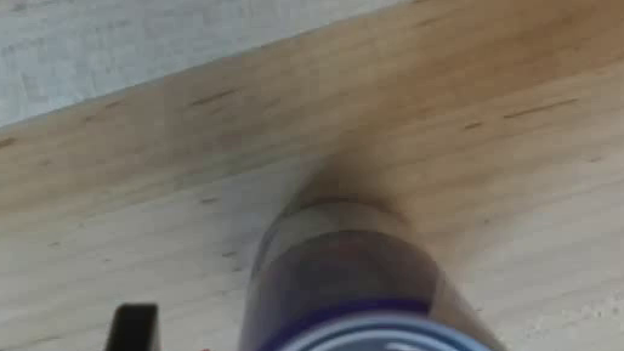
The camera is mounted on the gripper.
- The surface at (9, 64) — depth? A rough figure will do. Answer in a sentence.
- The distance between the camera and the surface at (9, 64) comes out to 26 cm.
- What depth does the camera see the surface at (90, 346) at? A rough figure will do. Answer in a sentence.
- The surface at (90, 346) sits 27 cm from the camera.
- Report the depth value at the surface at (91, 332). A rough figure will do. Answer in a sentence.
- The surface at (91, 332) appears at a camera distance of 27 cm.
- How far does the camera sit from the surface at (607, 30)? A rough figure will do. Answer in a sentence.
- Looking through the camera, the surface at (607, 30) is about 26 cm away.
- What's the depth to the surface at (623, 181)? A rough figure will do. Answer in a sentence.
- Looking through the camera, the surface at (623, 181) is about 27 cm away.
